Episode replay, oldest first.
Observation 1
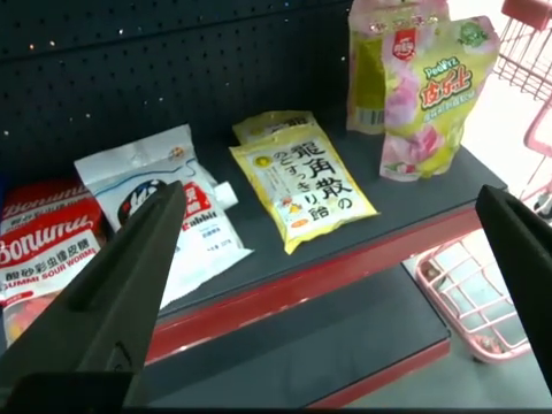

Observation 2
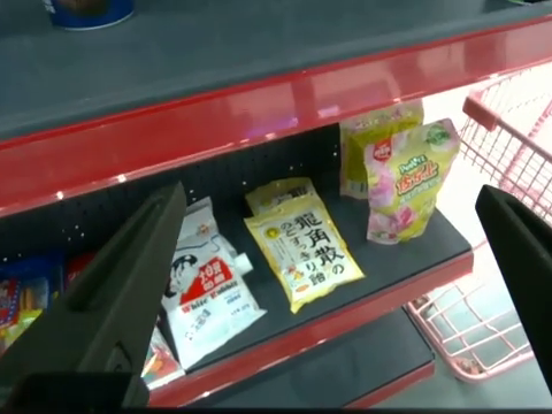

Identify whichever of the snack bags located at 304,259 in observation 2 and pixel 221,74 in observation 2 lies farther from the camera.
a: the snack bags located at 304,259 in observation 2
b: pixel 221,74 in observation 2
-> a
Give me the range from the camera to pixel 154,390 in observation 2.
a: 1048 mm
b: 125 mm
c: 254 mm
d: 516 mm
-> d
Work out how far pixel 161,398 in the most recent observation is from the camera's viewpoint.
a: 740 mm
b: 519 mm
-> b
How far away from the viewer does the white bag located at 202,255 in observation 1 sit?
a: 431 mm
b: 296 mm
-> a
